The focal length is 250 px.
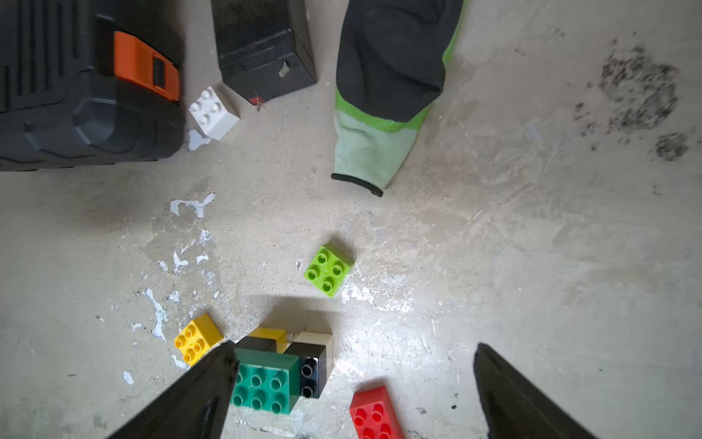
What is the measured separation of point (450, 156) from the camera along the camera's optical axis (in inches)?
8.26

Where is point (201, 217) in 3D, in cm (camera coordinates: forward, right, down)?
(26.6, -15.9, -0.1)

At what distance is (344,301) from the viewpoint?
232 millimetres

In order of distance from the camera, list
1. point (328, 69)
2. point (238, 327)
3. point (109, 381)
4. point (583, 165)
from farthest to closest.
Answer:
1. point (109, 381)
2. point (238, 327)
3. point (328, 69)
4. point (583, 165)

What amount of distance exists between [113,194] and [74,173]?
6.9 cm

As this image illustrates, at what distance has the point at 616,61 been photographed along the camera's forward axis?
0.184 m

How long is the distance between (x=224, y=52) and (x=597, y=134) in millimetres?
299

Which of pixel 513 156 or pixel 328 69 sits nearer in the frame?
pixel 513 156

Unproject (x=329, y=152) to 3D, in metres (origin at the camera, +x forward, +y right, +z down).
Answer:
(0.234, -0.018, -0.058)

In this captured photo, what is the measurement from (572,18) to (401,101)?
143 mm

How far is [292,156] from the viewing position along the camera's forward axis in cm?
24.2

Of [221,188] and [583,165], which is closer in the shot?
[583,165]

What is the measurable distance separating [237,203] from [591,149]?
1.016ft

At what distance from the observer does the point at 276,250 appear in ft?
0.809

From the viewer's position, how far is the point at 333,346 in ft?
0.769

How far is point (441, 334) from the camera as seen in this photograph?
8.38 inches

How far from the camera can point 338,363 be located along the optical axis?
23.4 cm
